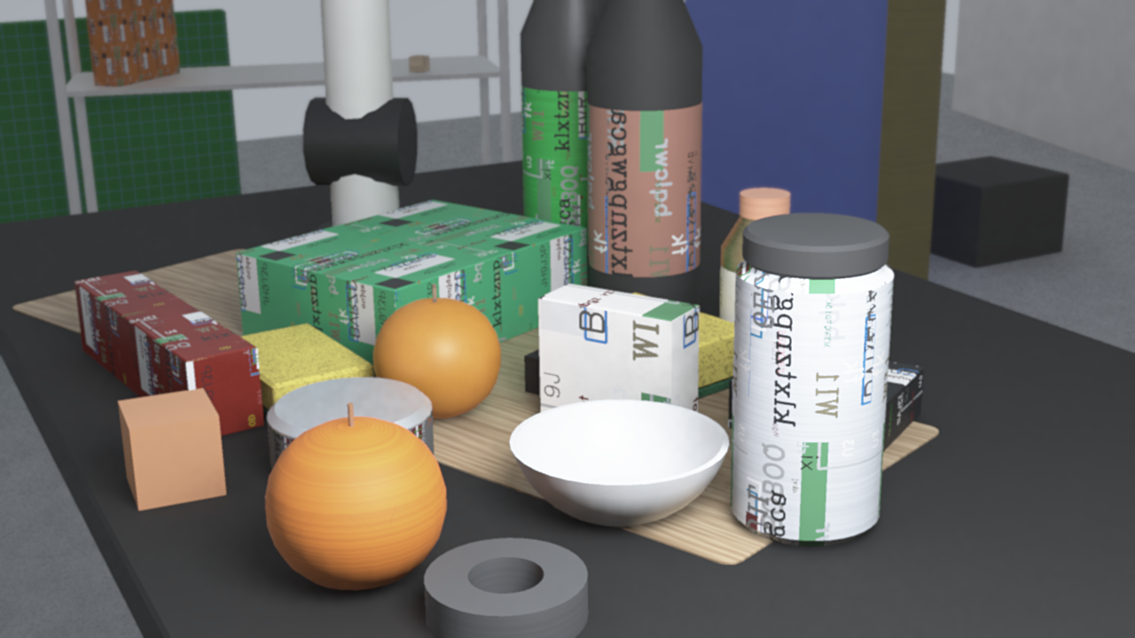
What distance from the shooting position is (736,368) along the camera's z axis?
0.66 metres

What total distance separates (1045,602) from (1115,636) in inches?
1.35

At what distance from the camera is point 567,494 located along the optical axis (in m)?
0.66

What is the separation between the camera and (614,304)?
768 mm

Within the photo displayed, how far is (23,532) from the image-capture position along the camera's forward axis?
7.309ft

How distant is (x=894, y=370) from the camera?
31.29 inches

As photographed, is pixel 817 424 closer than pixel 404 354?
Yes

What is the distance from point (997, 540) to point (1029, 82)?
4.85 meters

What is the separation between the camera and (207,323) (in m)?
0.83

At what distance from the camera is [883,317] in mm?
632

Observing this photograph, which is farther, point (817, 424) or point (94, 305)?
point (94, 305)

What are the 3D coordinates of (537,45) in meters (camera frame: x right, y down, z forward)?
(-0.021, -0.190, 0.990)

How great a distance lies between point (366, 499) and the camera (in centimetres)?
59.0

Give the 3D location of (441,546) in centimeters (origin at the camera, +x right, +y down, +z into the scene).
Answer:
(-5.9, 10.6, 66.6)

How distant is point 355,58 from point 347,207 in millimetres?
112

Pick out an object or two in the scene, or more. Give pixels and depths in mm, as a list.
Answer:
- cube (172, 448): 705 mm

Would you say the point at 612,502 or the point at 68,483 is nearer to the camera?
the point at 612,502

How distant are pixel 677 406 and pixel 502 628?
22.6cm
